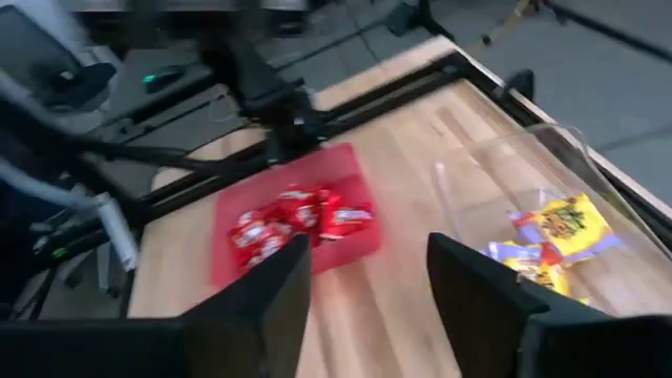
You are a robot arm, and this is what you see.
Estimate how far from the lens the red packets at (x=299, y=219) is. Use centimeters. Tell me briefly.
Depth: 51.8 cm.
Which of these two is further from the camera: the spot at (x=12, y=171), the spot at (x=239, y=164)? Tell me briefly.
The spot at (x=12, y=171) is deeper.
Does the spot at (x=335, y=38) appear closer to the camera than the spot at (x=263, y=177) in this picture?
no
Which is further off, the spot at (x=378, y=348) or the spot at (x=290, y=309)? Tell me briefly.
Looks like the spot at (x=378, y=348).
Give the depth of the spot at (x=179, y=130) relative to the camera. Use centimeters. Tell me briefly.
Approximately 276.3 cm.
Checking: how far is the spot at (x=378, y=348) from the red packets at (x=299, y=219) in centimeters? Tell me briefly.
Around 21.1 cm, point to point.
